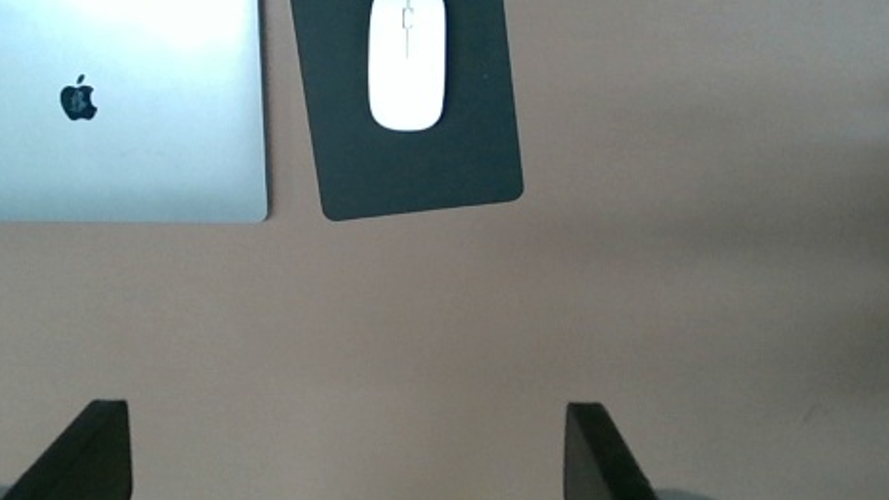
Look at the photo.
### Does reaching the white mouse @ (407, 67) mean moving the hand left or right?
Right!

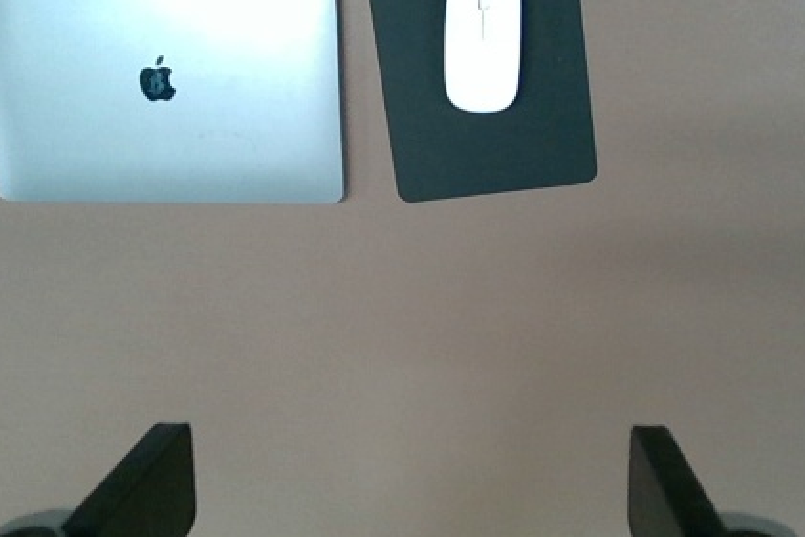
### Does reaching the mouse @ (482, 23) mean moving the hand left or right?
Right!

